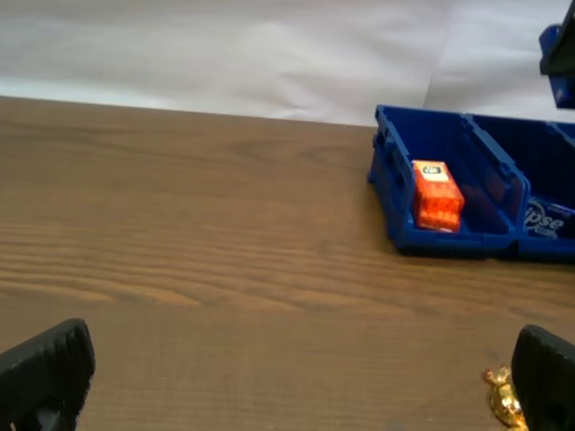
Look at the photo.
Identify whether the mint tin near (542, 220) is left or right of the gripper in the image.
Right.

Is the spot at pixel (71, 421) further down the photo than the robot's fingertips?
Yes.

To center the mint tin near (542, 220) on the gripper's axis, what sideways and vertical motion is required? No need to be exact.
9 inches right; 5 inches down.

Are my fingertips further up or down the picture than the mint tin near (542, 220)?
Down.

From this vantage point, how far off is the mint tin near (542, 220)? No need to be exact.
16 inches.

